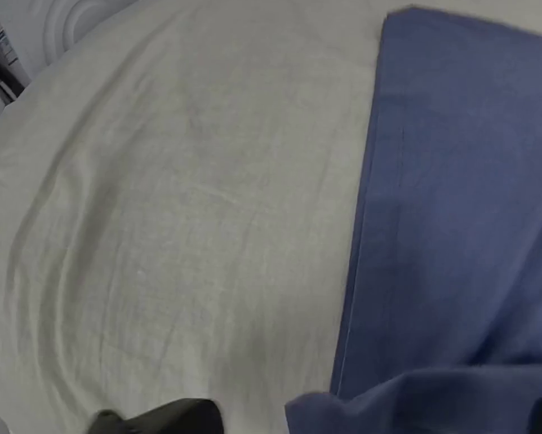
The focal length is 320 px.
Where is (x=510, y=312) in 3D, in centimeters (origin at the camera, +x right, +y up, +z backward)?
(11.7, -4.8, -12.2)

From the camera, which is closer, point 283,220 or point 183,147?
point 283,220

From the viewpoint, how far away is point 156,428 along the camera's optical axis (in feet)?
0.215

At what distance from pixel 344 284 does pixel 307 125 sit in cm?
13.1

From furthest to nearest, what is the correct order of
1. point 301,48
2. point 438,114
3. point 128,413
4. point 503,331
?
point 301,48 > point 438,114 > point 128,413 > point 503,331

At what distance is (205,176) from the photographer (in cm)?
23.1

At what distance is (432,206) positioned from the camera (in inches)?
6.70

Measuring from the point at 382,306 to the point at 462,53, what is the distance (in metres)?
0.285

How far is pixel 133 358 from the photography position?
16.6cm

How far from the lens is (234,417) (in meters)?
0.135

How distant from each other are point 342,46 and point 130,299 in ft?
0.978

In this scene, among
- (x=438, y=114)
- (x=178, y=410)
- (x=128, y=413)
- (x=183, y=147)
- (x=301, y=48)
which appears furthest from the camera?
(x=301, y=48)

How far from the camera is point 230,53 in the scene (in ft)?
1.141

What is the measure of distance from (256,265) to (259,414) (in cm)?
7.8

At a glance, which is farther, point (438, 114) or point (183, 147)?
point (183, 147)

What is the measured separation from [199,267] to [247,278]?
3.3 cm

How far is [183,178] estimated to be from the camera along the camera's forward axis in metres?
0.236

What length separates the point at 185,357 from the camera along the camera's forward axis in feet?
0.521

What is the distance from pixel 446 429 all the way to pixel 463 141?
0.613 feet

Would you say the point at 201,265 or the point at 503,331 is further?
the point at 201,265

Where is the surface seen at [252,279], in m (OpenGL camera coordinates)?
(-0.011, -0.034, -0.174)

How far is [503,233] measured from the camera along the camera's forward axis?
14.8cm

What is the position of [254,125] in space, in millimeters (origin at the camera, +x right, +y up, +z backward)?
(-16, 71, -252)
